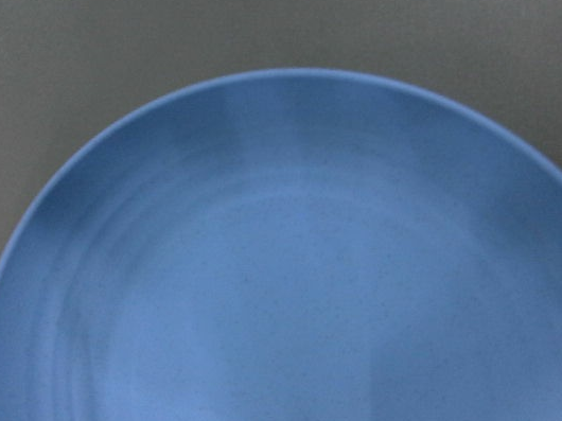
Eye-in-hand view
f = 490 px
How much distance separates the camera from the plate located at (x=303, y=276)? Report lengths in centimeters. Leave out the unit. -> 17.7
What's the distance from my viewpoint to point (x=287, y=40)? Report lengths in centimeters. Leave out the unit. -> 18.0
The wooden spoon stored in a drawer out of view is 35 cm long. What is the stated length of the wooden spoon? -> The wooden spoon is stated to be 35 cm long.
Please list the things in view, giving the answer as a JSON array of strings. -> ["blue bowl or plate", "grey surface"]
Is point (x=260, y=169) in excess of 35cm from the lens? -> no
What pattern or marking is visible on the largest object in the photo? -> It bears faint curved bands and fine speckles.
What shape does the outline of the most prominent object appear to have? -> Round, with a curved edge
